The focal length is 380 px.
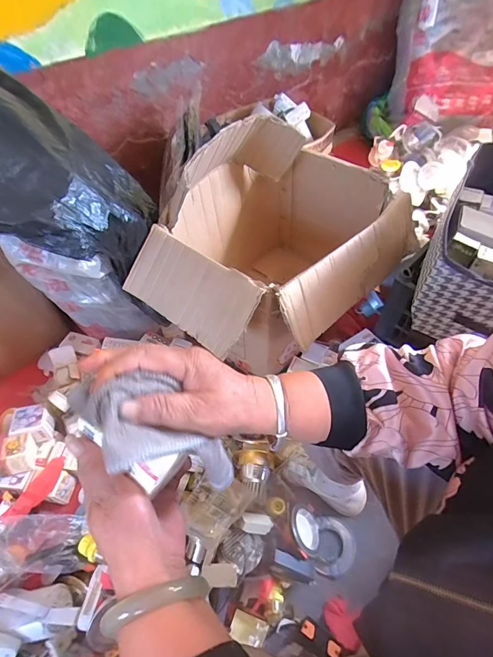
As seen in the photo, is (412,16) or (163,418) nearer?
(163,418)

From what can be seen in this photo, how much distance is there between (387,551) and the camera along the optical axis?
0.751 metres

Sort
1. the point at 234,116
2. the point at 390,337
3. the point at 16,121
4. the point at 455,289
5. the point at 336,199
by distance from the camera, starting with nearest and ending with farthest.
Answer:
1. the point at 455,289
2. the point at 16,121
3. the point at 390,337
4. the point at 336,199
5. the point at 234,116

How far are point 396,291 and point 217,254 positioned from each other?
530 millimetres

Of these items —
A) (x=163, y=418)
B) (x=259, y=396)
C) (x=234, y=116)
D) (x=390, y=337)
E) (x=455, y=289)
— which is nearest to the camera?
(x=163, y=418)

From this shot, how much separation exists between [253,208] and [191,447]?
3.167 ft

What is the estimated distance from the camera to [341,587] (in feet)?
2.271

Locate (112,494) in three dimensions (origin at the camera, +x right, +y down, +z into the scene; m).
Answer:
(-0.099, 0.124, 0.283)

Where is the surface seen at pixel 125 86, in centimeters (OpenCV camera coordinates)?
(-35.0, -70.2, 110.7)

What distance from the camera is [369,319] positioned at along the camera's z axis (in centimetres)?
108.9

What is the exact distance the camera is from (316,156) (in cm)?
97.9

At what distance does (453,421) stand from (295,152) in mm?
861

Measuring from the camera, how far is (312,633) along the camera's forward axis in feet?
2.080

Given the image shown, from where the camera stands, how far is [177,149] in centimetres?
95.9

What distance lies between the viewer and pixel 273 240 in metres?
1.254

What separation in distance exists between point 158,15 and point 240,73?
373 millimetres

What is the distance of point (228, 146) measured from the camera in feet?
2.957

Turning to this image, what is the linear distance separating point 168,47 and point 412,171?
0.846 meters

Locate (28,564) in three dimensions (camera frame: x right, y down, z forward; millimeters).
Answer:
(-356, 386, 622)

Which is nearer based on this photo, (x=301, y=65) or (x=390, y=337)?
(x=390, y=337)

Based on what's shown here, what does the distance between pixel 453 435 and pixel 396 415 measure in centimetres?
5.2

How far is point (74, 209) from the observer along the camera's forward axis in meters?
0.637

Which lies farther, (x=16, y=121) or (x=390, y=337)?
(x=390, y=337)
